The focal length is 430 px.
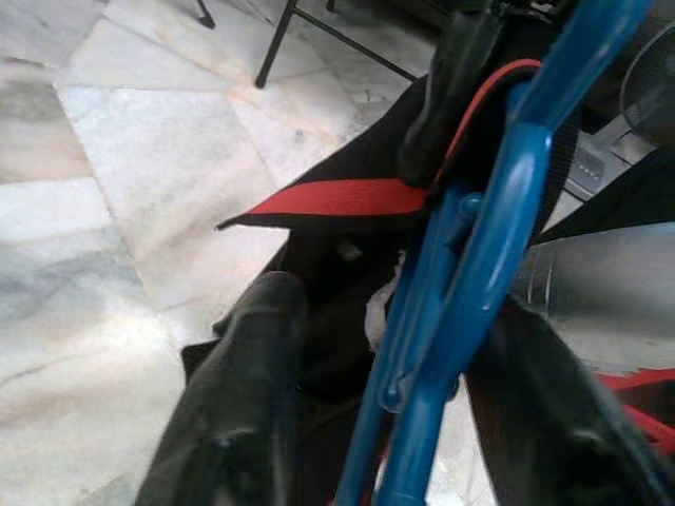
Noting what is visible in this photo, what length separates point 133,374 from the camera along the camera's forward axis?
68.8cm

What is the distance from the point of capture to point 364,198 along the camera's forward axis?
0.482 feet

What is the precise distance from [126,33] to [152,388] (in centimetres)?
80.6

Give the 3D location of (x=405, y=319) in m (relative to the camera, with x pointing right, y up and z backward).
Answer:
(0.016, -0.016, -0.103)

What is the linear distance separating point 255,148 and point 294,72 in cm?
27.0

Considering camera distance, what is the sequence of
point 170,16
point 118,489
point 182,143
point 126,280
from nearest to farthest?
point 118,489
point 126,280
point 182,143
point 170,16

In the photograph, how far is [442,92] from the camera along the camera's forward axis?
121mm

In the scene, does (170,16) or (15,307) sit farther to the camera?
(170,16)

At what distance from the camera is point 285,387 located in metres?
0.06

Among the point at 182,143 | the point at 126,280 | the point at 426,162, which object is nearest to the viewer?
the point at 426,162

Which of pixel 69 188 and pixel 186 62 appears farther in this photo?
pixel 186 62

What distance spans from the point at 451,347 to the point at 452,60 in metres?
0.09

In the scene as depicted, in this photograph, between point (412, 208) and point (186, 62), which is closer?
point (412, 208)

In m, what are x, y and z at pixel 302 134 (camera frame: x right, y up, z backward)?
(-0.090, 0.278, -0.999)

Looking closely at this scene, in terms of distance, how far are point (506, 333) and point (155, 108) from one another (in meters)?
1.00

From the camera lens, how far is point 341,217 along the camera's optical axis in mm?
151

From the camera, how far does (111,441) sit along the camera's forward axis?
0.64 metres

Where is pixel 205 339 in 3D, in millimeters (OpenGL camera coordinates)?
(-235, -150, -742)

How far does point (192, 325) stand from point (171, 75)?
0.59 meters

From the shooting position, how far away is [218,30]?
41.92 inches

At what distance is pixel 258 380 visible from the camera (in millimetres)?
63

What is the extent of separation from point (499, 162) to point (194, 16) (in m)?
1.21

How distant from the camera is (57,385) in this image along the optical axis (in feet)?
2.14
